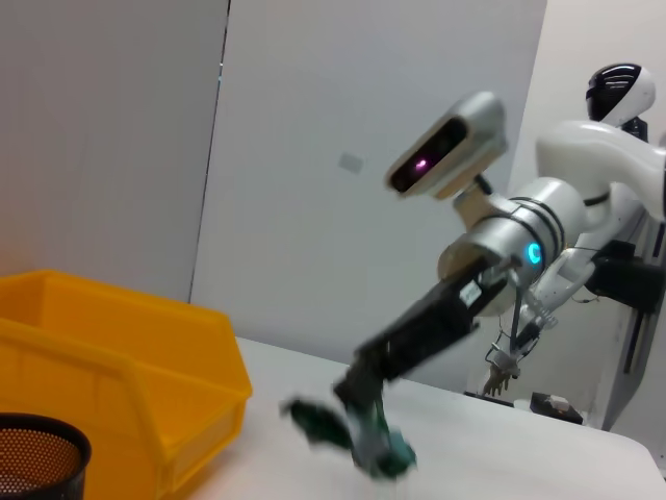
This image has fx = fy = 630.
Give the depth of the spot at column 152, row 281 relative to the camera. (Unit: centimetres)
79.9 cm
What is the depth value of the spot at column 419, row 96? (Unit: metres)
0.818 m
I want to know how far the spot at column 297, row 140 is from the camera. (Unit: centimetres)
85.6 cm
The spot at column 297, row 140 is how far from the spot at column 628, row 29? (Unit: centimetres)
204.0 cm
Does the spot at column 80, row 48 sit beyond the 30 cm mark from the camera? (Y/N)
Y
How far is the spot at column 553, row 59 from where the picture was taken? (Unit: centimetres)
245.3 cm
